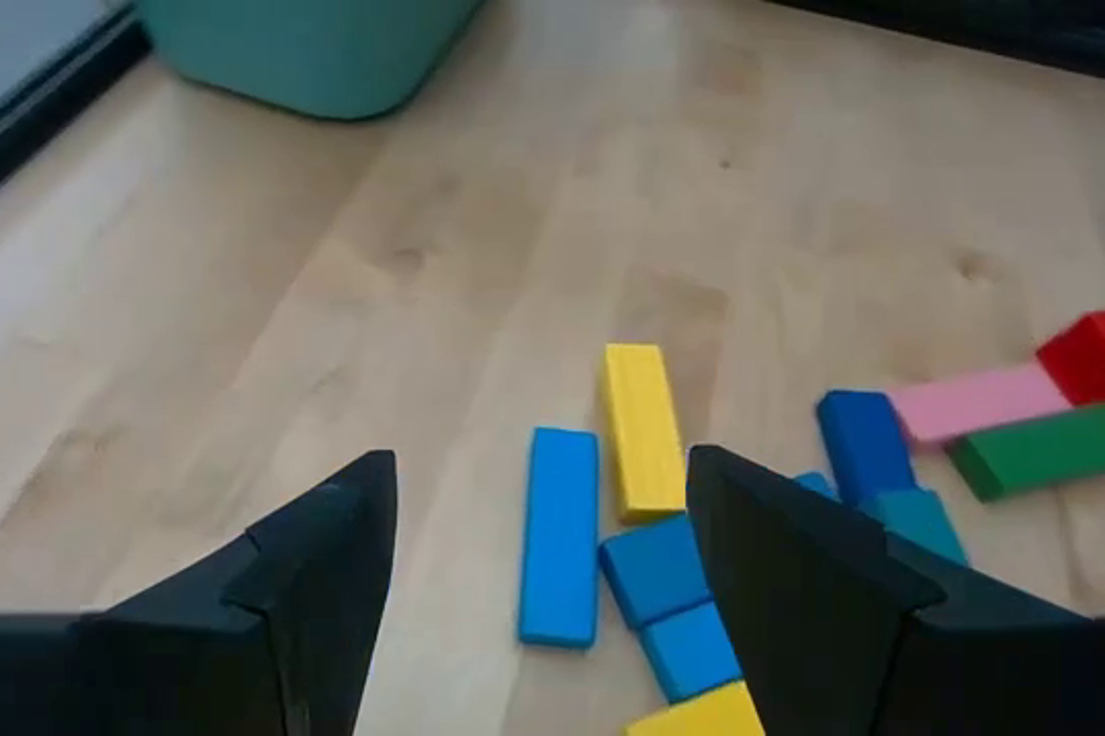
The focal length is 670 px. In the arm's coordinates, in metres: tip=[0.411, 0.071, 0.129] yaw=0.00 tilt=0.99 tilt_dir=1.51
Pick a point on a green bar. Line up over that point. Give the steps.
Green bar: at (1026, 456)
Where the gripper would land: (478, 673)
Error right in the image ≈ 0.211 m
Error up in the image ≈ 0.075 m
Image right, in the arm's axes = (cos(yaw), sin(yaw)) = (cos(0.00), sin(0.00)) = (1.000, 0.000)
Image up, in the arm's axes = (-sin(yaw), cos(yaw)) = (0.000, 1.000)
Move = error right × image right + error up × image up = 0.211 × (1.000, 0.000) + 0.075 × (0.000, 1.000) = (0.211, 0.075) m
Target = tip + move = (0.411, 0.071) + (0.211, 0.075) = (0.622, 0.146) m
Distance to move = √(0.211² + 0.075²) = 0.224 m
Already lined up (within 0.02 m)? 0.224 ≥ 0.02, so no
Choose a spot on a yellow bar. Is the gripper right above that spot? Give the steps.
Yellow bar: at (639, 397)
Where the gripper would land: (478, 673)
Error right in the image ≈ 0.062 m
Error up in the image ≈ 0.097 m
Image right, in the arm's axes = (cos(yaw), sin(yaw)) = (cos(0.00), sin(0.00)) = (1.000, 0.000)
Image up, in the arm's axes = (-sin(yaw), cos(yaw)) = (0.000, 1.000)
Move = error right × image right + error up × image up = 0.062 × (1.000, 0.000) + 0.097 × (0.000, 1.000) = (0.062, 0.097) m
Target = tip + move = (0.411, 0.071) + (0.062, 0.097) = (0.473, 0.168) m
Distance to move = √(0.062² + 0.097²) = 0.115 m
Lined up (within 0.02 m)? 0.115 ≥ 0.02, so no
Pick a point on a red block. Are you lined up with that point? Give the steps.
Red block: at (1083, 354)
Where the gripper would land: (478, 673)
Error right in the image ≈ 0.254 m
Error up in the image ≈ 0.121 m
Image right, in the arm's axes = (cos(yaw), sin(yaw)) = (cos(0.00), sin(0.00)) = (1.000, 0.000)
Image up, in the arm's axes = (-sin(yaw), cos(yaw)) = (0.000, 1.000)
Move = error right × image right + error up × image up = 0.254 × (1.000, 0.000) + 0.121 × (0.000, 1.000) = (0.254, 0.121) m
Target = tip + move = (0.411, 0.071) + (0.254, 0.121) = (0.665, 0.192) m
Distance to move = √(0.254² + 0.121²) = 0.281 m
Lined up (within 0.02 m)? 0.281 ≥ 0.02, so no
